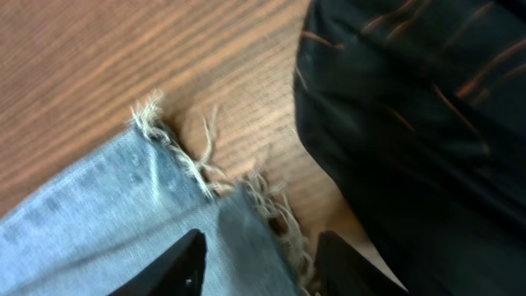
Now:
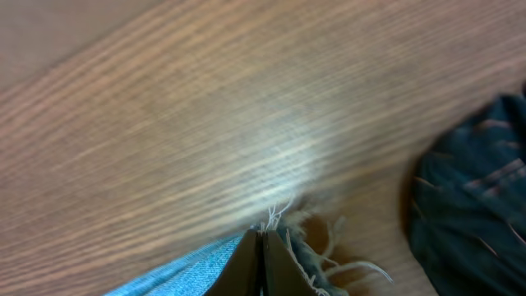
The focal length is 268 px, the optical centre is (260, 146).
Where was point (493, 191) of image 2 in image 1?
[401, 28]
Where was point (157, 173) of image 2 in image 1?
[16, 85]
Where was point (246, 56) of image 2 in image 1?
out of view
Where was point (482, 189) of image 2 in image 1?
[387, 29]
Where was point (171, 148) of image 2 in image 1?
[24, 51]
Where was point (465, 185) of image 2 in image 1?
[366, 28]
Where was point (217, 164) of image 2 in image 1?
[76, 62]
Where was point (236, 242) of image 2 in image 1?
[109, 156]
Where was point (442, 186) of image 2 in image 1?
[335, 37]
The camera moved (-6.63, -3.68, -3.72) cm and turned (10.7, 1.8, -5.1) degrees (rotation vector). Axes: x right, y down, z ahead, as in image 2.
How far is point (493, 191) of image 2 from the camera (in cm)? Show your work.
Match in image 1: (401, 28)
Lens distortion: small
With the camera's turn undone = (401, 28) rotated by (-10.7, -1.8, 5.1) degrees = (390, 96)
Shift in x = 390 - 493 = -103 px
Pixels from centre = 390 - 260 = 130 px
Depth = (focal length * move right - pixels from centre * move ahead) / shift = (268 * (-6.63) - 130 * (-3.72)) / (-103) = (-1776.84 - (-483.6)) / (-103) = -1293.24 / (-103) = 12.6 cm
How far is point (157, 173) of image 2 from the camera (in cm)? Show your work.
Match in image 1: (16, 85)
Lens distortion: small
With the camera's turn undone = (16, 85) rotated by (-10.7, -1.8, 5.1) degrees = (13, 113)
Shift in x = 13 - 157 = -144 px
Pixels from centre = 13 - 260 = -247 px
Depth = (focal length * move right - pixels from centre * move ahead) / shift = (268 * (-6.63) - (-247) * (-3.72)) / (-144) = (-1776.84 - 918.84) / (-144) = -2695.68 / (-144) = 18.7 cm
